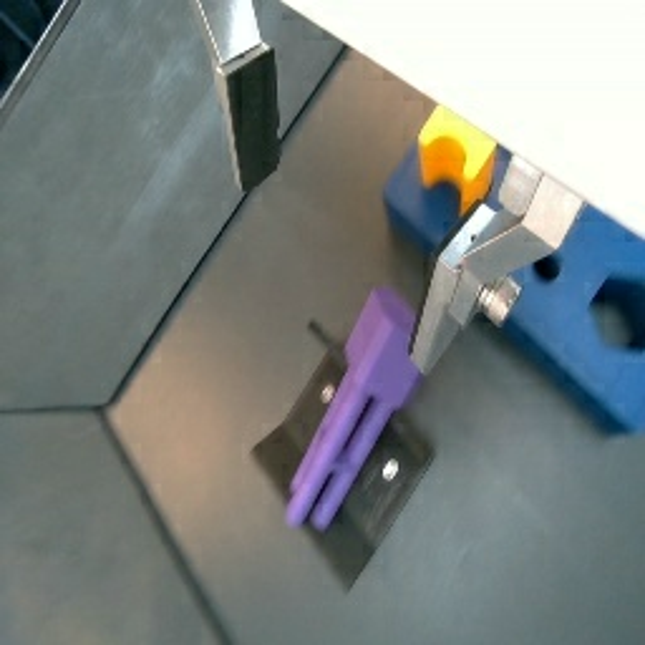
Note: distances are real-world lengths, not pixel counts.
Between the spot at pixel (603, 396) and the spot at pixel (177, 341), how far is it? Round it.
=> about 39 centimeters
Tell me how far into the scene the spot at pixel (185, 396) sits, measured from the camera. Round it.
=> about 43 centimeters
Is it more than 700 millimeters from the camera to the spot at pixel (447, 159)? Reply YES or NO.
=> NO
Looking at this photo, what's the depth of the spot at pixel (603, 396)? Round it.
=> about 27 centimeters
